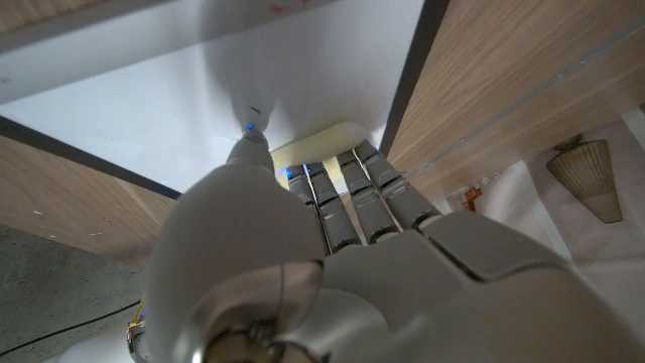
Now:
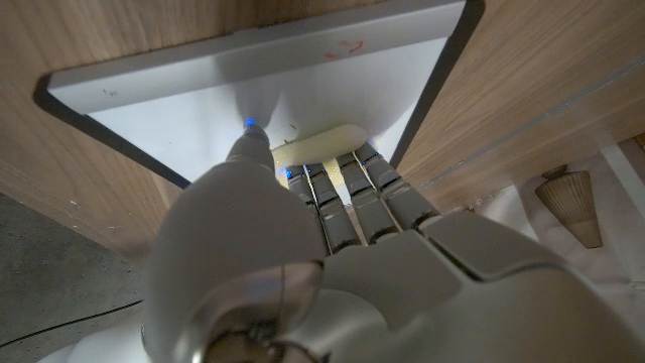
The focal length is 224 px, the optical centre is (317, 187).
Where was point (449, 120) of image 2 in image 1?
[445, 91]
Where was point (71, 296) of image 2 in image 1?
[79, 300]
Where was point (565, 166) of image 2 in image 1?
[580, 136]
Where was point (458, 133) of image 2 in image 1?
[456, 106]
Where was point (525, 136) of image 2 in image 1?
[535, 104]
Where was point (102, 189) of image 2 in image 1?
[64, 196]
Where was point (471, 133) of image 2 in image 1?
[471, 105]
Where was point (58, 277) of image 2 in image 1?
[66, 282]
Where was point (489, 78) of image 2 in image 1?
[489, 33]
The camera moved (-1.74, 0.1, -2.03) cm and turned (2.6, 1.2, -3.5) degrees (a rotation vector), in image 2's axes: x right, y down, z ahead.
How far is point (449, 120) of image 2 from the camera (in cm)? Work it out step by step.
In image 1: (445, 91)
Lens distortion: small, but non-square pixels can throw off triangulation
Estimated depth ≈ 17.3 cm
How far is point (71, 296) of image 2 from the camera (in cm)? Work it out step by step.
In image 1: (79, 300)
Lens distortion: small, but non-square pixels can throw off triangulation
Estimated depth ≈ 67.6 cm
